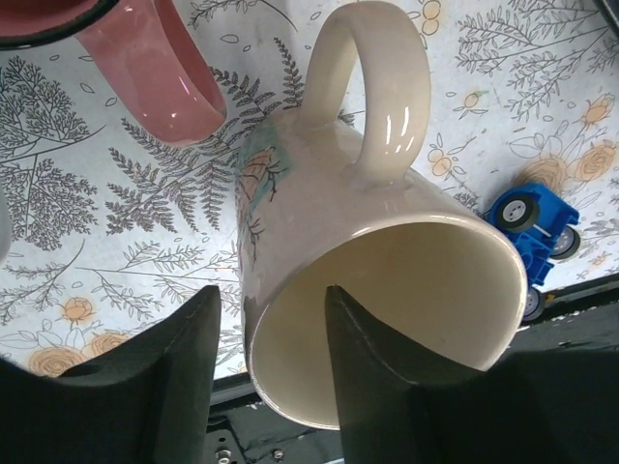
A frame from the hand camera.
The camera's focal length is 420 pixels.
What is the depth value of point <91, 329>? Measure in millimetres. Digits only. 272
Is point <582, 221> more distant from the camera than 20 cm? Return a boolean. true
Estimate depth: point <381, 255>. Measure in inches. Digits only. 7.8
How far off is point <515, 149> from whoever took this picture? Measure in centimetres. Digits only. 27.4
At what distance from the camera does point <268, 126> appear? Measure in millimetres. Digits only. 208
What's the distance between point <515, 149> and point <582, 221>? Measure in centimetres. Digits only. 9.9
